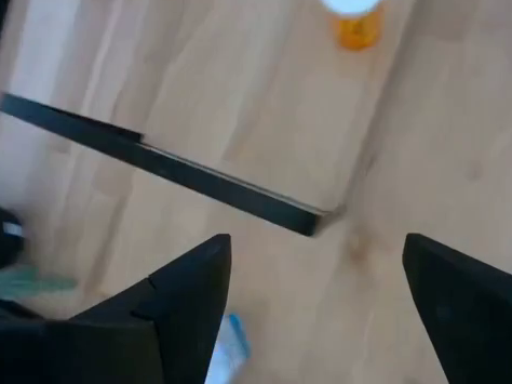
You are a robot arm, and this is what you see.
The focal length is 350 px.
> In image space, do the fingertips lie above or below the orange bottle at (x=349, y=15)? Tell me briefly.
The fingertips appear below the orange bottle at (x=349, y=15) in the photo.
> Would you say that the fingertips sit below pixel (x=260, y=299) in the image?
No.
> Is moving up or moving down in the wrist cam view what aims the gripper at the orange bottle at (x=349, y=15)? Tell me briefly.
Up, in the camera frame.
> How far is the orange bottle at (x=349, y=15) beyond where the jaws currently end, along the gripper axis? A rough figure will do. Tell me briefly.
Around 16 centimeters forward.
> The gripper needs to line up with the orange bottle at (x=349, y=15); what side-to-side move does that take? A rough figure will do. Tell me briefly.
Something like 3 centimeters right.
